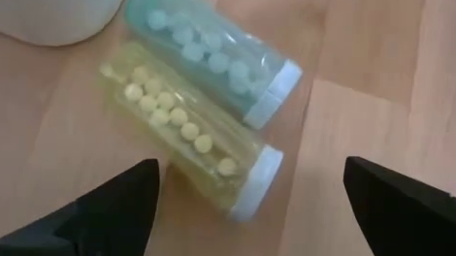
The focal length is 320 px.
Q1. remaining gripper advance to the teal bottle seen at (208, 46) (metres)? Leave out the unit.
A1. 0.017

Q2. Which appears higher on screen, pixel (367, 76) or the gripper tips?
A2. pixel (367, 76)

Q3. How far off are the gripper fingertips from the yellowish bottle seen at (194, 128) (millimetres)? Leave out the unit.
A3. 28

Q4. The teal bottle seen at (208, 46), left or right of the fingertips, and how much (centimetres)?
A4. left 1.7

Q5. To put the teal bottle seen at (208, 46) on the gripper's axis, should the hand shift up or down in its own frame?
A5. up

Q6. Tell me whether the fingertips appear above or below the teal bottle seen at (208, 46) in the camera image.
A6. below

